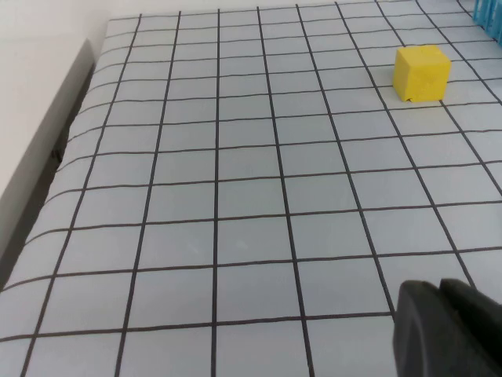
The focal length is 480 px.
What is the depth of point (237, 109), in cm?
45.6
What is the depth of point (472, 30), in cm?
57.0
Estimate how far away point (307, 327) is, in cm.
27.1
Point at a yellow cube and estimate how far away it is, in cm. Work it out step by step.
Location: (423, 72)
Edge pixels: (421, 45), (421, 101)
Size in the image = 101 - 45 = 56 px
True size ≈ 5.1 cm
Depth = focal length · true size / size in the image = 480 · 5.1 / 56 = 43.7 cm
